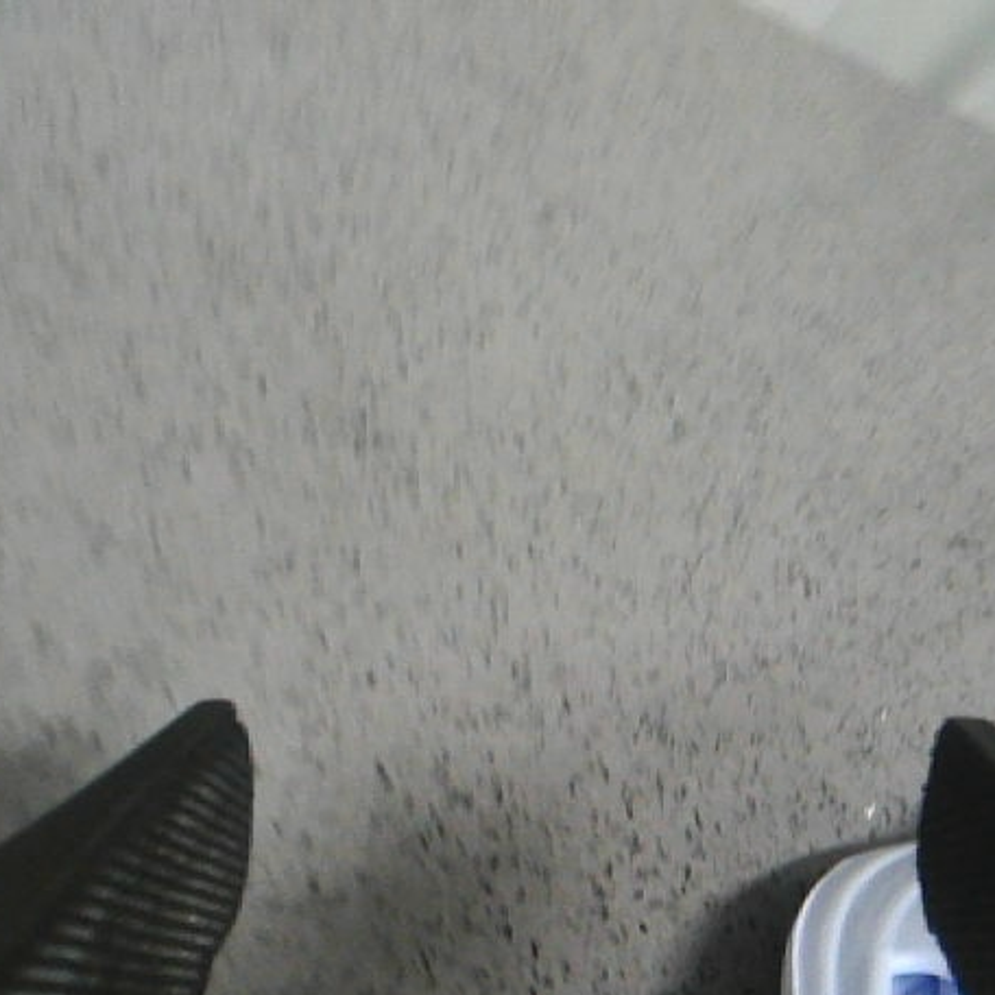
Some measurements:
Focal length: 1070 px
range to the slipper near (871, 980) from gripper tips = 9 cm
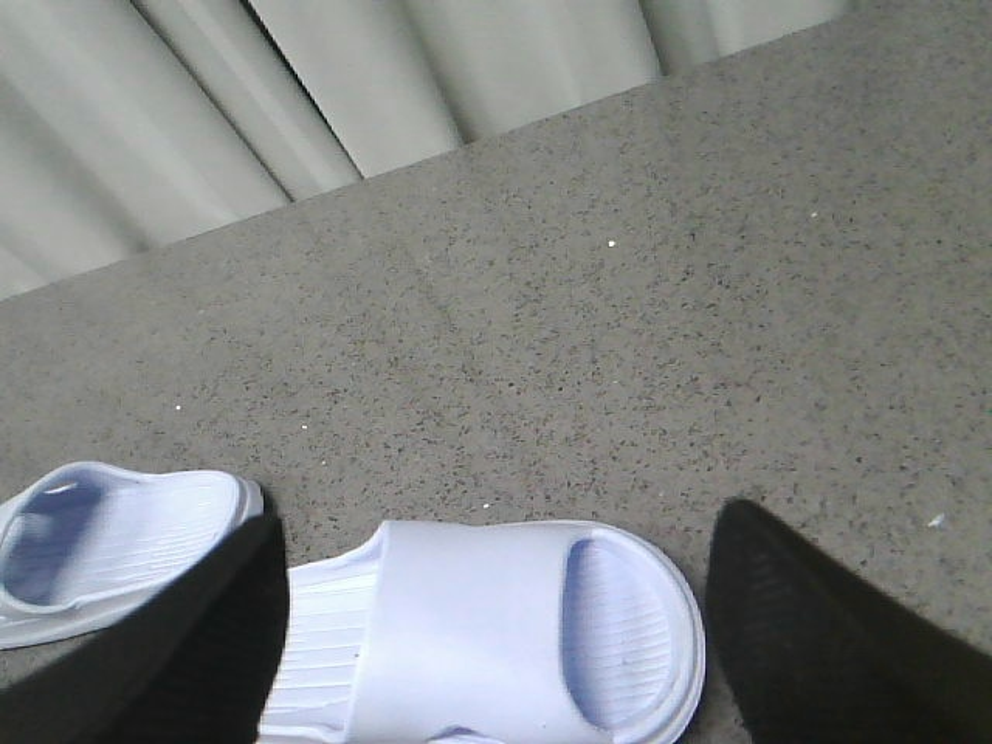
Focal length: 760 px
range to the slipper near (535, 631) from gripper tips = 18 cm
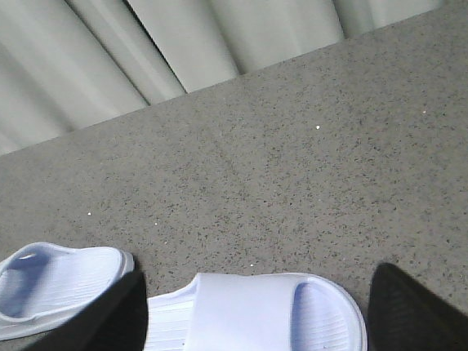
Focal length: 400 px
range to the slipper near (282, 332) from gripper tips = 18 cm
